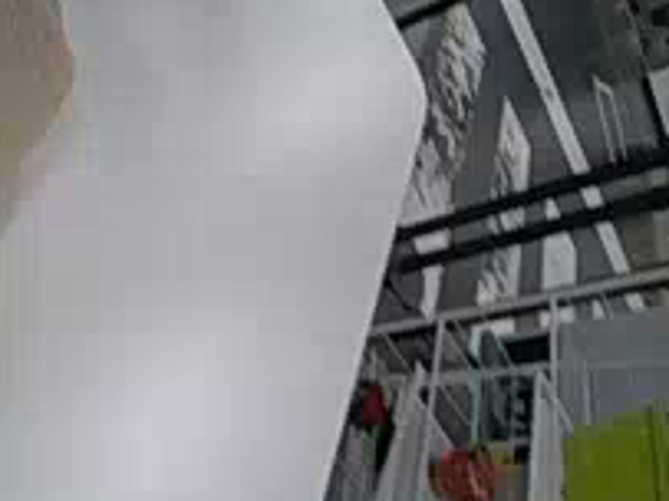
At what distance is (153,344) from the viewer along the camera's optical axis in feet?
1.17

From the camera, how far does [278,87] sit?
0.54 meters

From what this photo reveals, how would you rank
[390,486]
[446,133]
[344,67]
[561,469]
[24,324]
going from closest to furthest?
[24,324], [344,67], [561,469], [390,486], [446,133]

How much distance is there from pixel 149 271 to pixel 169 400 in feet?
0.23

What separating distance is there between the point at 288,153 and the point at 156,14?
14.0 centimetres

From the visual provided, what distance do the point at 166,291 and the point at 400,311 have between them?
84.40 inches

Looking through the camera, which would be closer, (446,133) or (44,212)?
(44,212)

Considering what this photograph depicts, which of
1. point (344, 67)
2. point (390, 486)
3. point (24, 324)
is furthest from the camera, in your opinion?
point (390, 486)

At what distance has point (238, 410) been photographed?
0.41 metres

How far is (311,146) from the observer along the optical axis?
0.56 m

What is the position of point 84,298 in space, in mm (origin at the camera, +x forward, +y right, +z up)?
(326, -119, -22)

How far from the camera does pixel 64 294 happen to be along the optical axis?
31.6 cm

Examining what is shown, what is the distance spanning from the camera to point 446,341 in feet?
6.45

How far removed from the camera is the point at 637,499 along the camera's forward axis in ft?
4.38

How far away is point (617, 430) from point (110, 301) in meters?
1.33

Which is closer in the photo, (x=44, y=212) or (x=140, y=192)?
(x=44, y=212)

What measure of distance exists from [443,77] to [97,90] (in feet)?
11.05

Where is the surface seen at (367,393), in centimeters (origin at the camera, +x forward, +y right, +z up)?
(193.4, 8.2, -38.7)

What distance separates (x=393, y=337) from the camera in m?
2.14

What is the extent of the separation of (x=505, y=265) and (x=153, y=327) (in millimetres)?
3539

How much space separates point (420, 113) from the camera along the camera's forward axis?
2.571 ft

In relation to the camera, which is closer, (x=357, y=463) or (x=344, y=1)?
(x=344, y=1)

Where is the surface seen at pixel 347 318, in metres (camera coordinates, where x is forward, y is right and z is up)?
(0.541, 0.008, -0.051)
